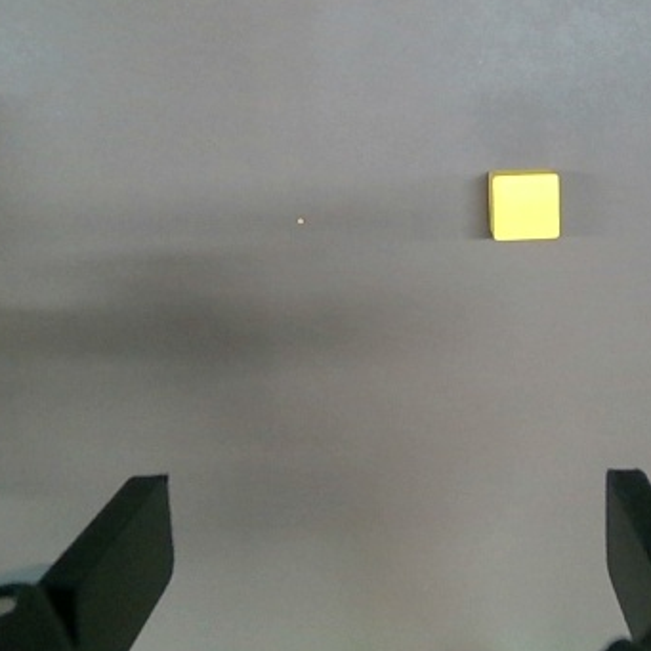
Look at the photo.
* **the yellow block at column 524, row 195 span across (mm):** 52
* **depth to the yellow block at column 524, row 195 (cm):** 55.8
